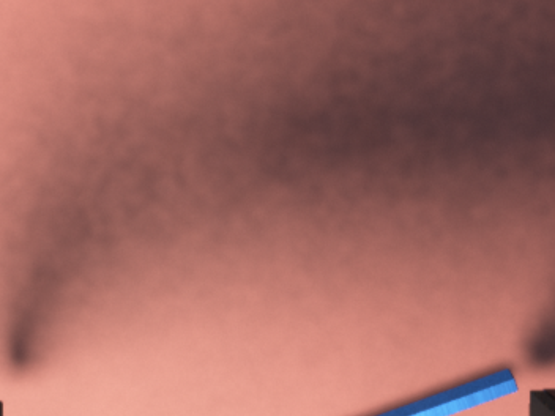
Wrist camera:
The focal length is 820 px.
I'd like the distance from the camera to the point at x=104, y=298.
15.5 centimetres
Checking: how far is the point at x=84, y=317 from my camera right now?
15.5 centimetres
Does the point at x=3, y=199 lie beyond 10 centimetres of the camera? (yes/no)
yes
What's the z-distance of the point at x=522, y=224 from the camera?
15.6 centimetres
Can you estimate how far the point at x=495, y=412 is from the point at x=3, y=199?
10.3 centimetres
